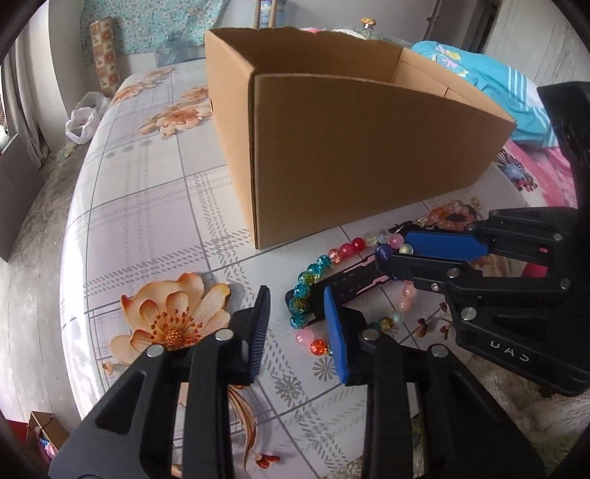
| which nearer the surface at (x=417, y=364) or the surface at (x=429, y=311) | surface at (x=417, y=364) |
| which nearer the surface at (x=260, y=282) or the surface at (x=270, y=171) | surface at (x=270, y=171) |
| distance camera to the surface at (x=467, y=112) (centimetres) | 11 |
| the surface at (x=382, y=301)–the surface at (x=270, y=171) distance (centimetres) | 12 |
